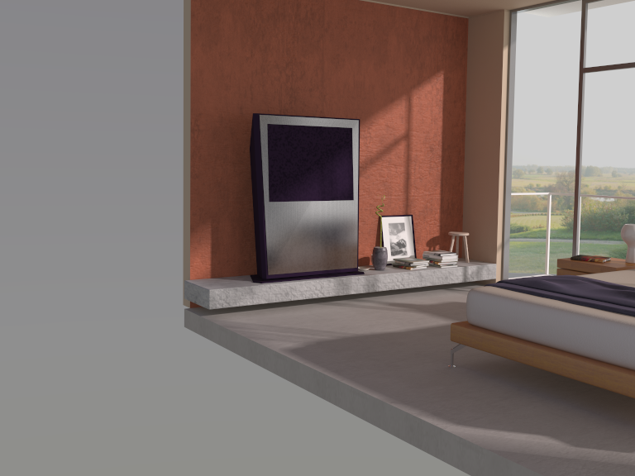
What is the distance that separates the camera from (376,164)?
8065 millimetres

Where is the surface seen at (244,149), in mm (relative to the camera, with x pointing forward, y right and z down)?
(7202, -717, -865)

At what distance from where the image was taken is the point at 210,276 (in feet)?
23.4

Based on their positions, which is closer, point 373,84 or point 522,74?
point 373,84

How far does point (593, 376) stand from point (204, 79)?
14.6 feet

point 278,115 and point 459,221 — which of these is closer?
point 278,115

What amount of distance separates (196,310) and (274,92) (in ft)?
7.46

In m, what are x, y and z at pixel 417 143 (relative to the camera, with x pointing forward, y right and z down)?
(8.34, 1.14, -1.09)

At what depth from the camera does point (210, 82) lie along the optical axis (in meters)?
6.95

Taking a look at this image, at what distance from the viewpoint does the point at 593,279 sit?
521cm

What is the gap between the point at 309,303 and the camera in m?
7.34

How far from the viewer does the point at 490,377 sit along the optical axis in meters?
4.89

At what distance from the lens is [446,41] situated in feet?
27.6

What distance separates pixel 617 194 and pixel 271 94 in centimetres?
2002

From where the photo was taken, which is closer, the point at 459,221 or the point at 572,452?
the point at 572,452

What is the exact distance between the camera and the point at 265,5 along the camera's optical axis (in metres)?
7.17

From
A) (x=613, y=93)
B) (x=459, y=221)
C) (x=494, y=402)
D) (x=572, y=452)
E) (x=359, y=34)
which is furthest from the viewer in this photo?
(x=613, y=93)

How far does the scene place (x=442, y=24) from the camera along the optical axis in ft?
27.5

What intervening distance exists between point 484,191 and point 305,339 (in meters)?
3.58

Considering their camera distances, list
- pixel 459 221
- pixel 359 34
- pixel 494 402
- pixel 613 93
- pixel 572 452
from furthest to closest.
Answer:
pixel 613 93 > pixel 459 221 > pixel 359 34 > pixel 494 402 > pixel 572 452

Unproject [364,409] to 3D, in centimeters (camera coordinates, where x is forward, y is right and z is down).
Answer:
(457, 29, 106)

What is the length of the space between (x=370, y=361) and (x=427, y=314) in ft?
5.77

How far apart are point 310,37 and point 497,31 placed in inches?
88.9
